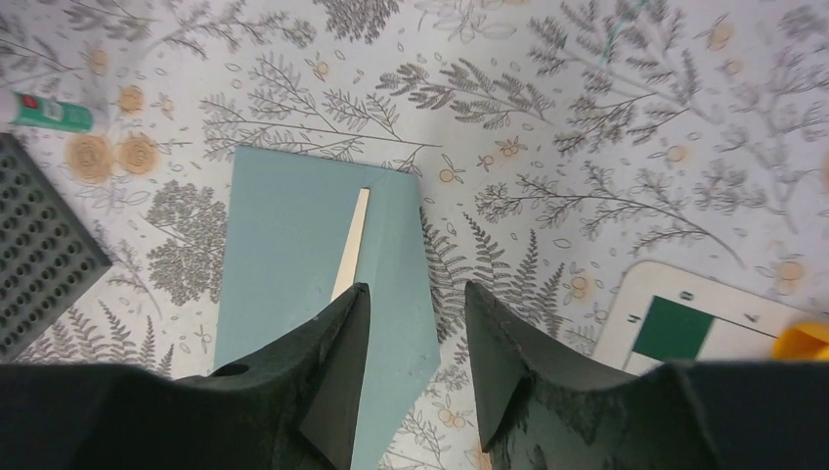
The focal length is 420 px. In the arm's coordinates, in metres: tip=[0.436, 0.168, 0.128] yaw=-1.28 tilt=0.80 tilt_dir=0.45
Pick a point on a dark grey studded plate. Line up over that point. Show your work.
Dark grey studded plate: at (53, 259)
Going straight down, the gripper lands at: (450, 251)
Gap right in the image ≈ -0.294 m
Gap up in the image ≈ -0.009 m
Image right, in the arm's axes = (cos(yaw), sin(yaw)) = (cos(-1.28), sin(-1.28)) = (0.287, -0.958)
Image up, in the arm's axes = (-sin(yaw), cos(yaw)) = (0.958, 0.287)
Move = gap right × image right + gap up × image up = -0.294 × (0.287, -0.958) + (-0.009) × (0.958, 0.287) = (-0.093, 0.279) m
Goal = tip + move = (0.436, 0.168) + (-0.093, 0.279) = (0.343, 0.447) m
Distance to move = √((-0.093)² + 0.279²) = 0.294 m
Lined up to begin with (within 0.02 m)? 0.294 ≥ 0.02, so no
